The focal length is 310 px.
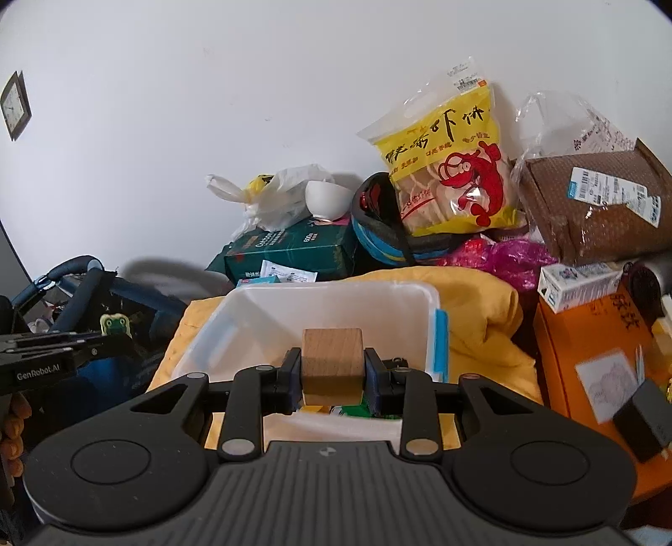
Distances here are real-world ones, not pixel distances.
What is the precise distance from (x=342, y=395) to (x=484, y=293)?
1.078 feet

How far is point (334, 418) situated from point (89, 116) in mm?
1131

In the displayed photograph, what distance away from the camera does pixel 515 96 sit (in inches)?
17.91

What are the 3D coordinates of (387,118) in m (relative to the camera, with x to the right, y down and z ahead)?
(0.102, -0.320, 0.546)

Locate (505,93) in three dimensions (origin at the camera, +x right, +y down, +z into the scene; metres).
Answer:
(0.330, -0.367, 0.457)

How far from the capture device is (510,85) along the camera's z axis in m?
0.445

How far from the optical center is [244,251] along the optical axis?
63.7cm

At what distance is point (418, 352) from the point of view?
39.4cm

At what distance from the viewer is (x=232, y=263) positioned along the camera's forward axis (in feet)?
2.151

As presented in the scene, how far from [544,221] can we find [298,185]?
0.456 metres

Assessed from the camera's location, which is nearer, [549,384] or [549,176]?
[549,384]

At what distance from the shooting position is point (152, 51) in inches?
21.27

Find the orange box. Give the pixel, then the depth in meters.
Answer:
(565, 343), 0.288 meters

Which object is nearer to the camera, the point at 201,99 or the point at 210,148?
the point at 201,99

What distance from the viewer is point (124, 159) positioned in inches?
30.18

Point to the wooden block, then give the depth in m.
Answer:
(333, 366), 0.122 m

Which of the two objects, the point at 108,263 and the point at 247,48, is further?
the point at 108,263

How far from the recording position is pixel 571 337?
10.92 inches

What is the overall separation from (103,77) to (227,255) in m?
0.731
